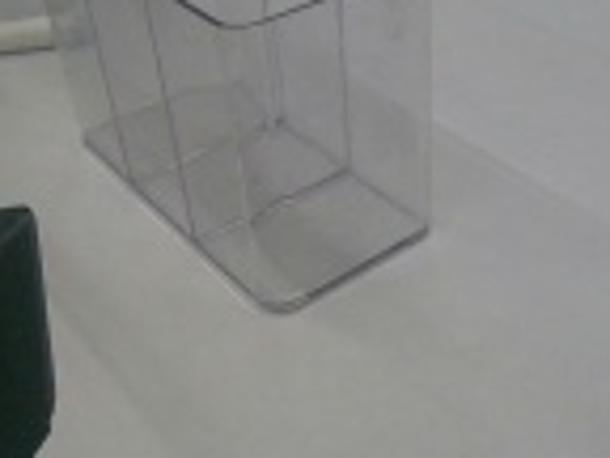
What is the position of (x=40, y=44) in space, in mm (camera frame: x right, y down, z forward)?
(-111, -78, 394)

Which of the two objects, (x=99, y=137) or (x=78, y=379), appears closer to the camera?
(x=78, y=379)

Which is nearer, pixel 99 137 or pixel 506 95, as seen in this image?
pixel 99 137

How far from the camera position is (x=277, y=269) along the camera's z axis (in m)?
0.248

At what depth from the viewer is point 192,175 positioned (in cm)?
25.2

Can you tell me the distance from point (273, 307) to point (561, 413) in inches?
3.19

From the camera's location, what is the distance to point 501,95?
13.45 inches

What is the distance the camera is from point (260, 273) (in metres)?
0.246

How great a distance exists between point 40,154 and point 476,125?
0.155 meters

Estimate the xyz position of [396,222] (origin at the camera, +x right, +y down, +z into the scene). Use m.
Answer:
(0.027, -0.002, 0.266)

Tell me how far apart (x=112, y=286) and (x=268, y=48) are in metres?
0.097

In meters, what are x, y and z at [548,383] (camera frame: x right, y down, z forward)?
(0.061, 0.039, 0.229)

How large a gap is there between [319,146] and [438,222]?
0.216ft

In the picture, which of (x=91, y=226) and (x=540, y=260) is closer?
(x=540, y=260)

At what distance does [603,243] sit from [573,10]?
163 mm

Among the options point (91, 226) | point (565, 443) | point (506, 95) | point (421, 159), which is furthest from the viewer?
point (506, 95)

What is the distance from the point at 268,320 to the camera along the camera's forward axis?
0.255m

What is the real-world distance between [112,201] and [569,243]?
0.478 feet

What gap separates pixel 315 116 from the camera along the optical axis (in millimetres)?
227

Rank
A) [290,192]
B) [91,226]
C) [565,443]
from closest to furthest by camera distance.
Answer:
[565,443], [290,192], [91,226]

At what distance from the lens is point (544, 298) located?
9.96 inches

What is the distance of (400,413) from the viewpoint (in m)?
0.226

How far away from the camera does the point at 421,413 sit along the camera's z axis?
0.738 ft
